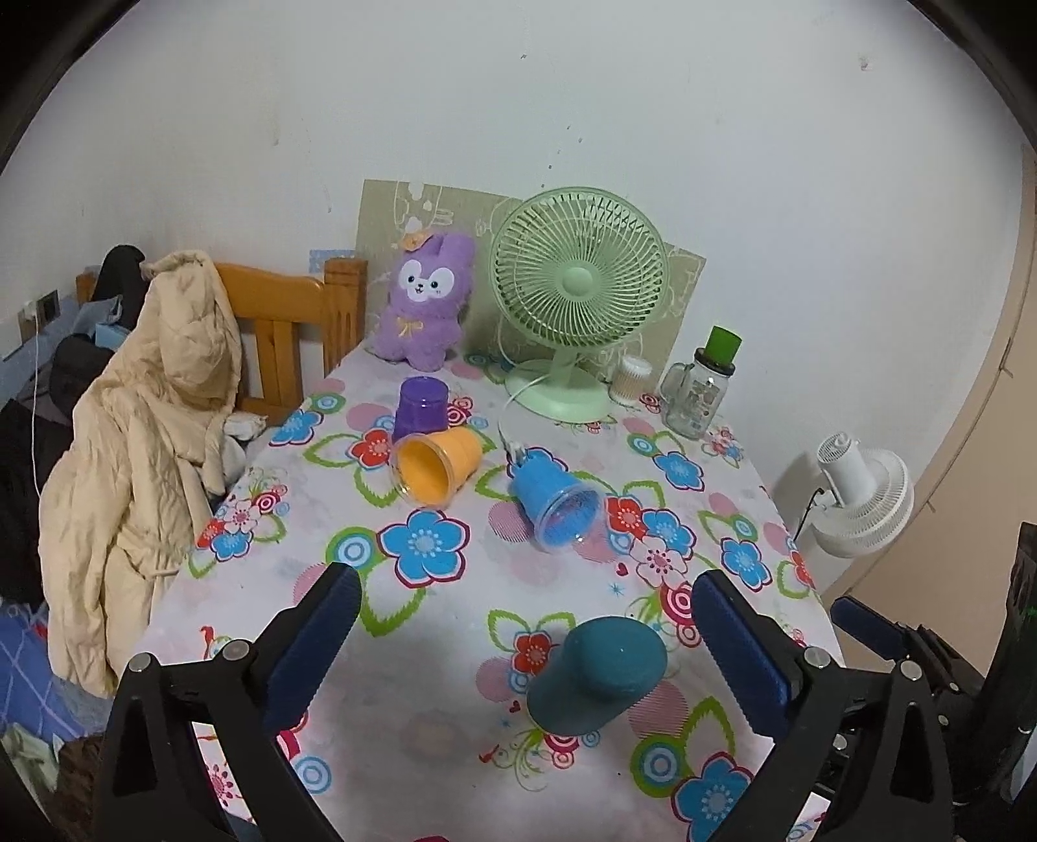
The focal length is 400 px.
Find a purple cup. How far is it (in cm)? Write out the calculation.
Location: (422, 409)
Edges: (396, 409), (447, 409)
Span in pixels = 447 − 396 = 51 px
True span ≈ 5.6 cm
Depth = focal length × true span / span in pixels = 400 × 5.6 / 51 = 43.9 cm
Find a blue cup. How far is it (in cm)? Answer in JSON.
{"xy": [555, 499], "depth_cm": 35.2}
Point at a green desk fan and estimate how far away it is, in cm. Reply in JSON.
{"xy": [571, 305], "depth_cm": 45.0}
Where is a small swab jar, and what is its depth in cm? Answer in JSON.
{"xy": [632, 383], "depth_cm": 65.5}
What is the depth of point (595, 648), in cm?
19.5
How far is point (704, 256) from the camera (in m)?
0.587
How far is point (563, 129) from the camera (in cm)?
47.3
